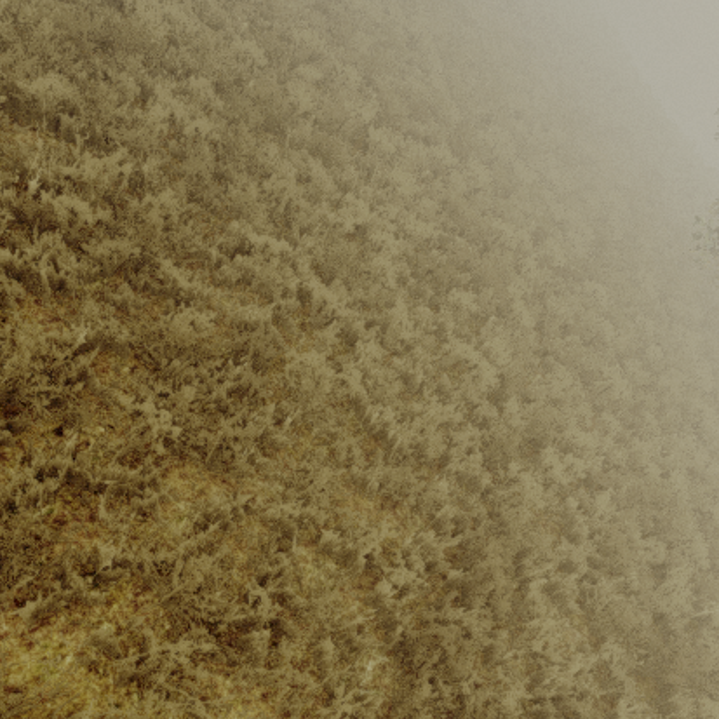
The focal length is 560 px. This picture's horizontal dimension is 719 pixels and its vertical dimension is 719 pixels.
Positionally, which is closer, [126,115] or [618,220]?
[126,115]

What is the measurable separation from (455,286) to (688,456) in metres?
5.06

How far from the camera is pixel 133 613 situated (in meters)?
4.09

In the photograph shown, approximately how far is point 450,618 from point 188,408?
2.98 meters

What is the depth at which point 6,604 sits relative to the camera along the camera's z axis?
11.3ft

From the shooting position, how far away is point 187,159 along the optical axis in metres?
7.30

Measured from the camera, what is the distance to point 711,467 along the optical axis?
30.1 ft

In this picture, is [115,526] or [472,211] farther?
[472,211]

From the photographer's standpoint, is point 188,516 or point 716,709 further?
point 716,709

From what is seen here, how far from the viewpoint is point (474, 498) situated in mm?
6150

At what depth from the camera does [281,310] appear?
6.49m

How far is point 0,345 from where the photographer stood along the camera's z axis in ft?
15.5

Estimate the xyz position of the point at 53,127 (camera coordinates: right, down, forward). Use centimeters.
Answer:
(-316, -241, 667)

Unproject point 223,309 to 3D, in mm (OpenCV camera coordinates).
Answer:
(-1364, -496, 6152)

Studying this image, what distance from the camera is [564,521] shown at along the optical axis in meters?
6.80

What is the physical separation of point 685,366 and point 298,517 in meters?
9.50

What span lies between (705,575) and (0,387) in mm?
8425

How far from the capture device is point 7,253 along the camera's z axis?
5160 millimetres

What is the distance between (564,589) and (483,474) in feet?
5.08

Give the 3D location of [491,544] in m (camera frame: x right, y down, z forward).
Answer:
(1.29, 1.80, 5.14)

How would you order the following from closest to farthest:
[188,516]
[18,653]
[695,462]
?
[18,653] < [188,516] < [695,462]

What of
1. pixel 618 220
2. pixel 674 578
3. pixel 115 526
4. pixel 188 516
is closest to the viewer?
pixel 115 526
